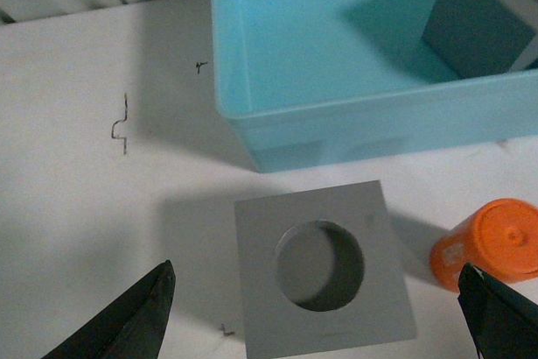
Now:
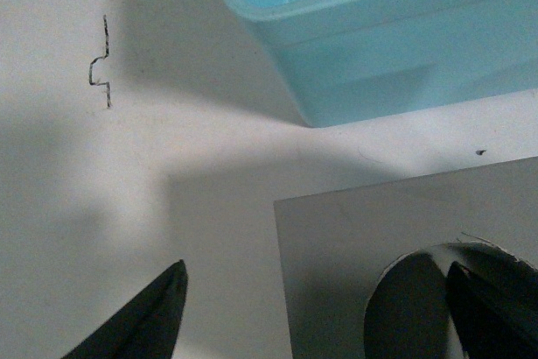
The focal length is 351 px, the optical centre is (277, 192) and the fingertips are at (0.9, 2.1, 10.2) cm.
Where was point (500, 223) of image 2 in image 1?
[336, 212]
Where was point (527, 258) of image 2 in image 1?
[345, 226]
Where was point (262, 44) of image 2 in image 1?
[234, 128]
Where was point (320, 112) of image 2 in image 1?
[265, 164]
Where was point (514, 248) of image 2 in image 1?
[341, 222]
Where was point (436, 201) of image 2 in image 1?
[310, 202]
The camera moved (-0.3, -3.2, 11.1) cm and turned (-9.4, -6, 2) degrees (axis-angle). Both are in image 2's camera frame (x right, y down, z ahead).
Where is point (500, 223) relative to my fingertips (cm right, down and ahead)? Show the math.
In image 1: (336, 212)
Lens distortion: small
Corrected for the turn = (336, 212) rotated by (9.4, 6, -2) degrees = (375, 151)
Parallax in x = 375 - 500 = -125 px
Pixels from centre = 375 - 277 = 98 px
Depth = (focal length × move right - pixels from centre × move ahead) / parallax = (351 × (-0.3) - 98 × 11.1) / (-125) = (-105.3 - 1087.8) / (-125) = -1193.1 / (-125) = 9.5 cm
Right of the camera = (x - centre x) × depth / focal length = (500 - 277) × 9.5 / 351 = 6.0 cm
Down from the camera = (y - centre y) × depth / focal length = (223 - 192) × 9.5 / 351 = 0.8 cm
Offset = (right, down, depth) - fingertips = (6.0, 0.8, 9.5) - (0.9, 2.1, 10.2) = (5.1, -1.3, -0.7) cm
Is that point where the fingertips would close? no
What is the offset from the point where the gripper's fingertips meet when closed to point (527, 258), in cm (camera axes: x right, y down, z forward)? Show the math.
In image 1: (345, 226)
Lens distortion: small
Corrected for the turn = (345, 226) rotated by (9.4, 6, -2) degrees = (384, 165)
Parallax in x = 384 - 527 = -143 px
Pixels from centre = 384 - 277 = 107 px
Depth = (focal length × move right - pixels from centre × move ahead) / parallax = (351 × (-0.3) - 107 × 11.1) / (-143) = (-105.3 - 1187.7) / (-143) = -1293 / (-143) = 9.0 cm
Right of the camera = (x - centre x) × depth / focal length = (527 - 277) × 9.0 / 351 = 6.4 cm
Down from the camera = (y - centre y) × depth / focal length = (258 - 192) × 9.0 / 351 = 1.7 cm
Offset = (right, down, depth) - fingertips = (6.4, 1.7, 9.0) - (0.9, 2.1, 10.2) = (5.5, -0.4, -1.2) cm
Is that point where the fingertips would close? no
